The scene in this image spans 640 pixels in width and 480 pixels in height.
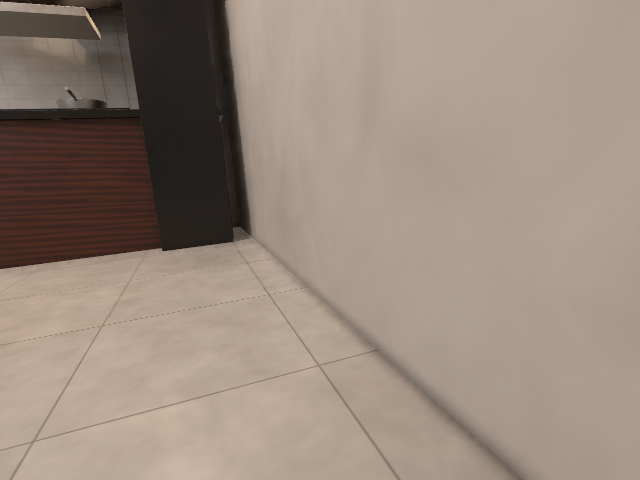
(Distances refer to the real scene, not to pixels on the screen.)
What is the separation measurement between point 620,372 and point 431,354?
1.122 ft

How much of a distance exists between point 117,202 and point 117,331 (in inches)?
61.26

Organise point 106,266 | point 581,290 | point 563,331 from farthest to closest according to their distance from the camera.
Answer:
point 106,266, point 563,331, point 581,290

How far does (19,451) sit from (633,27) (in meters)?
1.067

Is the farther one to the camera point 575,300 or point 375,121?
point 375,121

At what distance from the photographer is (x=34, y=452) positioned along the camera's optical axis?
25.23 inches

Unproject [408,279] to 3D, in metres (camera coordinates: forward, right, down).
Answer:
(0.728, 0.182, 0.081)

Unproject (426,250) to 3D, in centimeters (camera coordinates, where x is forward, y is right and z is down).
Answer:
(65.7, 19.8, 2.0)

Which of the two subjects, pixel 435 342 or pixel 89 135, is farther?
pixel 89 135

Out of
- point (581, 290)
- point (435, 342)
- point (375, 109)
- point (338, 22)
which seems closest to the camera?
point (581, 290)

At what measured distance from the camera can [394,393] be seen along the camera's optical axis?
73.1cm

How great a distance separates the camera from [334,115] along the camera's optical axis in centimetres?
96.5

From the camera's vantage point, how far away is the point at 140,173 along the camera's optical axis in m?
2.429

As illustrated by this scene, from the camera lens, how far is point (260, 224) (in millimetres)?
2284

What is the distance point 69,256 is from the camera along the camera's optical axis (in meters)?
2.361

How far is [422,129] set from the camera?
2.036 feet

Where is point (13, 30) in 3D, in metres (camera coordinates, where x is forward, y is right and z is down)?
(2.335, -2.027, -1.385)

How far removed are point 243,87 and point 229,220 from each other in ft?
2.947

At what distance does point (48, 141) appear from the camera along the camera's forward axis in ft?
7.299

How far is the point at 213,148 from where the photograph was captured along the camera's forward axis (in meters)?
2.435

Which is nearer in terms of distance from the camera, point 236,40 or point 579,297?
point 579,297

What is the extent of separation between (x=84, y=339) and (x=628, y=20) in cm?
138.3

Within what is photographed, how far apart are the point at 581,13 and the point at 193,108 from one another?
2.371 m
